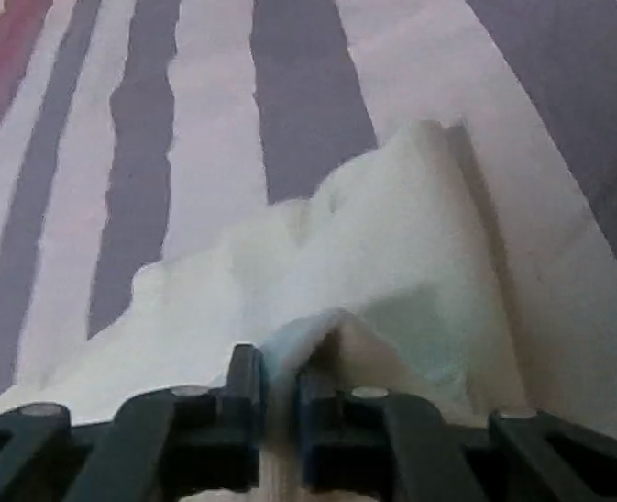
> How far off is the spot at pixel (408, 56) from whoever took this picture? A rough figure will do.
approx. 0.26 meters
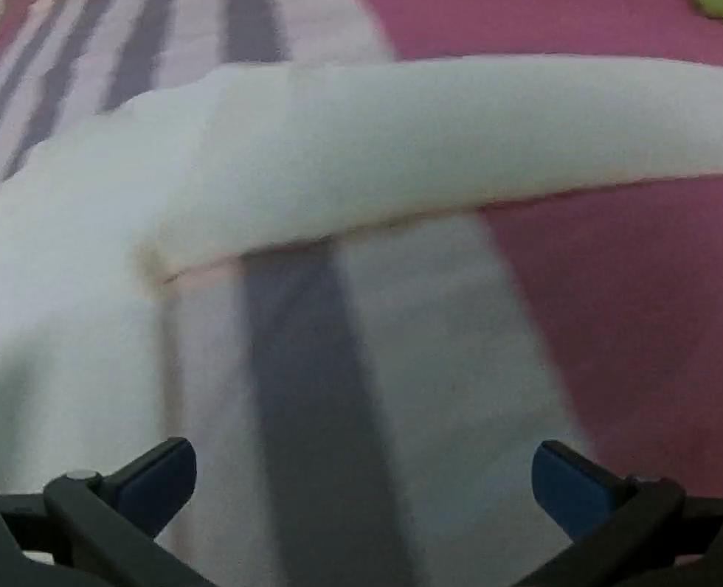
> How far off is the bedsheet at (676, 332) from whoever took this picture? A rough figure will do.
approx. 0.18 meters
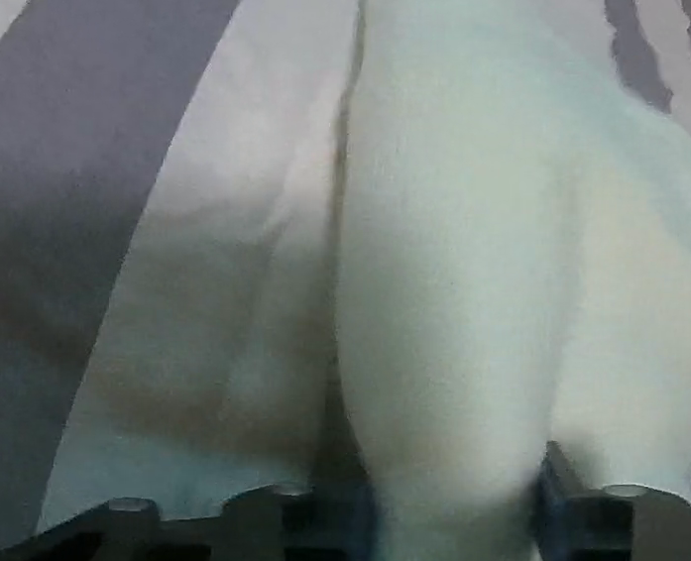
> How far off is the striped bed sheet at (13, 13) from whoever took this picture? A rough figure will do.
approx. 0.15 meters
